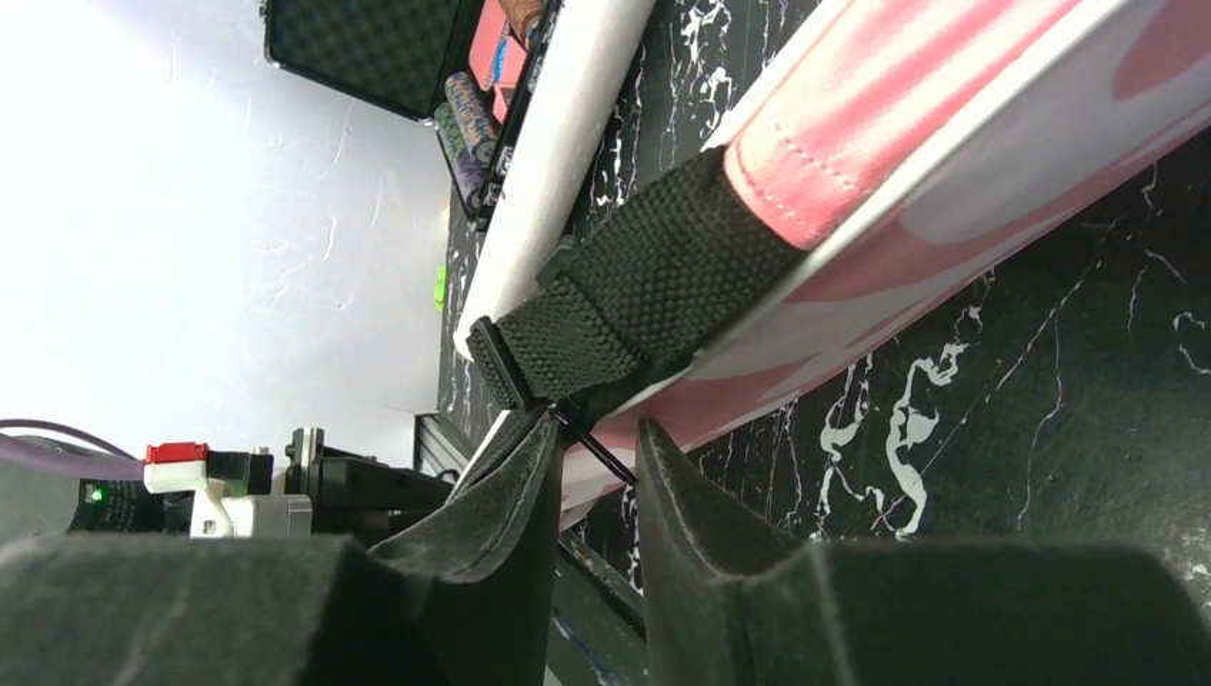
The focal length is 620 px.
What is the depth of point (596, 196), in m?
0.541
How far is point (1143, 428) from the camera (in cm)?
22.5
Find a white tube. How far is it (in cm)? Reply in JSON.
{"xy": [581, 79], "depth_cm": 47.5}
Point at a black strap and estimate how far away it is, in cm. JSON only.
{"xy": [683, 257], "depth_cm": 11.4}
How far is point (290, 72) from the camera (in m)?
0.775
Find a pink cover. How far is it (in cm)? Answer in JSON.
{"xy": [906, 46], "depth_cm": 9.3}
